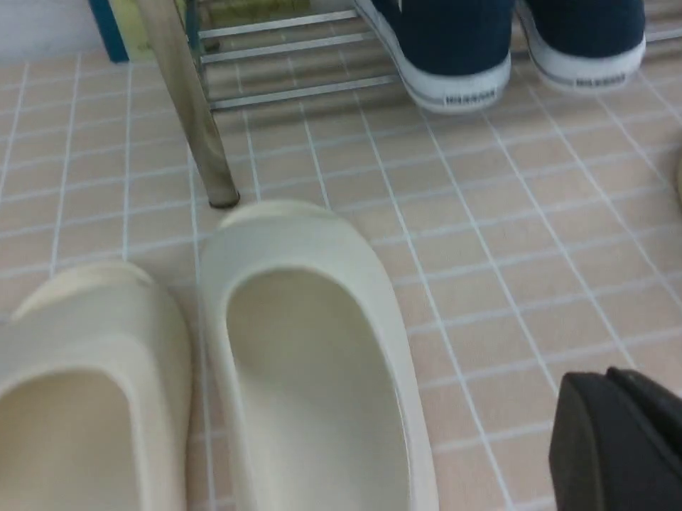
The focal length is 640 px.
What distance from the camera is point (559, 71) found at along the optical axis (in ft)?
1.452

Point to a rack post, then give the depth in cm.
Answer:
(193, 121), 41.9 cm

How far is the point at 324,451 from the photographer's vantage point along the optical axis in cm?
32.9

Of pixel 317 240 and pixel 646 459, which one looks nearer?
pixel 646 459

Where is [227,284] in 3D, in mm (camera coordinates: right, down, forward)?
(-58, 15, 330)

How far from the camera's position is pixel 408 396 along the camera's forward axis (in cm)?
33.4

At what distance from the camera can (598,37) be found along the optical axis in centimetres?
41.8

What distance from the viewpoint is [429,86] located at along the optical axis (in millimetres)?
417

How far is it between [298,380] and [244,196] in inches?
7.35

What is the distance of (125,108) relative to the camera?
595 millimetres

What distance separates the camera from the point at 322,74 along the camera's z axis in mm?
602

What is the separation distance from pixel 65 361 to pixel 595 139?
41.4 cm

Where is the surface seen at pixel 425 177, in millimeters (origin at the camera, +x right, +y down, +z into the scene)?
(66, -61, 496)

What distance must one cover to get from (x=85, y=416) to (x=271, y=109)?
316 mm

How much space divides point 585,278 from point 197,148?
270 mm

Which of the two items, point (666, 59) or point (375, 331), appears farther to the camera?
point (666, 59)

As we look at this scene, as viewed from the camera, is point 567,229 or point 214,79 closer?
point 567,229

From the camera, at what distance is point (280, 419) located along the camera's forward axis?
0.340m
